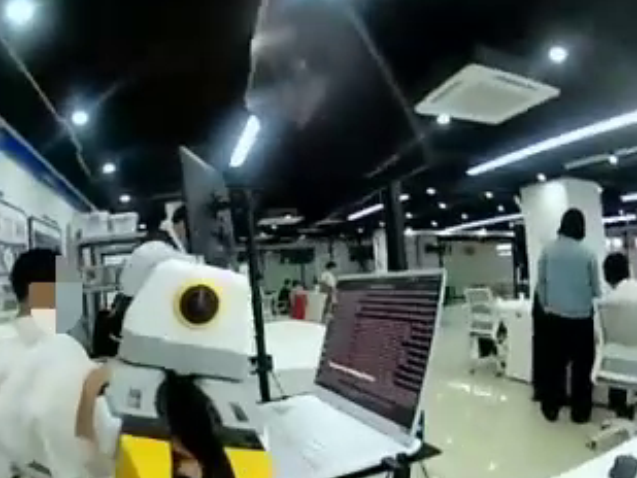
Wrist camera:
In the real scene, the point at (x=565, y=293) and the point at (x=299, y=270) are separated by 2.98m, point to point.
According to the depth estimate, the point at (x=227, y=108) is 3.67m from the camera.
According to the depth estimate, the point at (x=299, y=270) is 4.95m from the camera.
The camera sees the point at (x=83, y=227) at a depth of 4.18m.
